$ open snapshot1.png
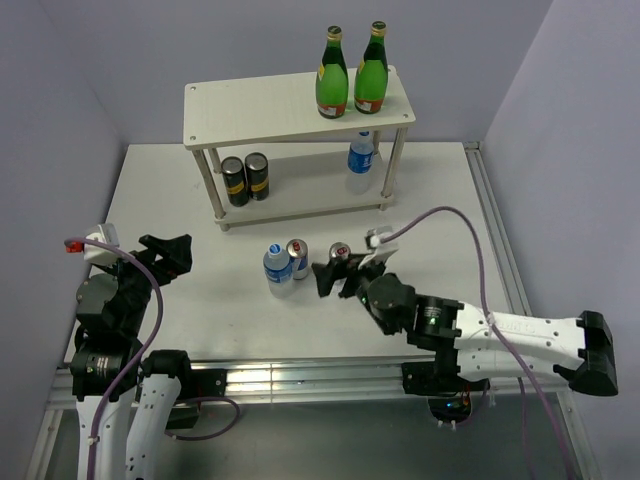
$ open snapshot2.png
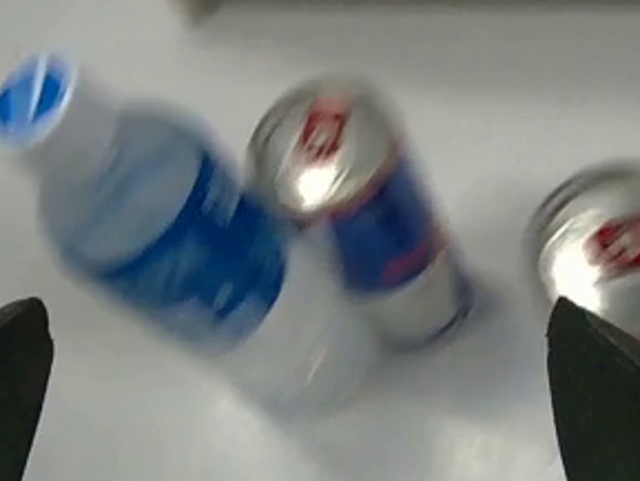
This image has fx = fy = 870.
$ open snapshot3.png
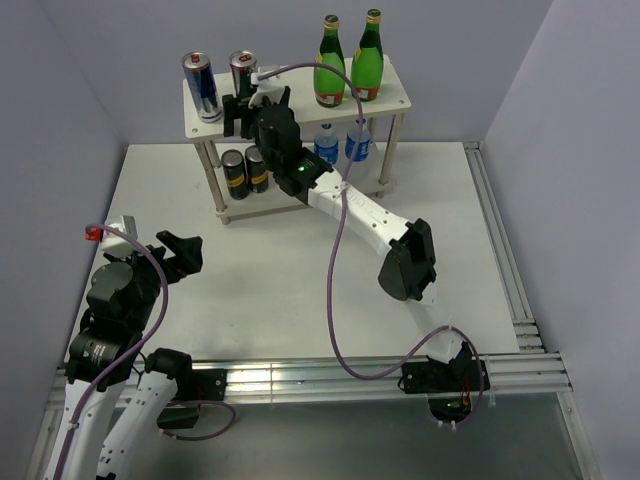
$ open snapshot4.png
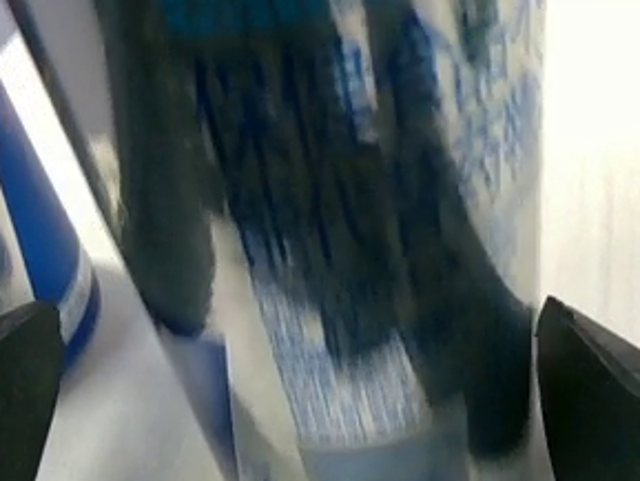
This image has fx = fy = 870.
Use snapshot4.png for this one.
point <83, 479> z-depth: 15.1 centimeters
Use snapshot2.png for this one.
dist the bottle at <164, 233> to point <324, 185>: 5.7 centimeters
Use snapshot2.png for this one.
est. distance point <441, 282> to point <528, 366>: 5.3 centimeters
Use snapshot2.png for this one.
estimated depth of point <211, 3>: 53.8 centimeters
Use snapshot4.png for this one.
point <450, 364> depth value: 10.3 centimeters
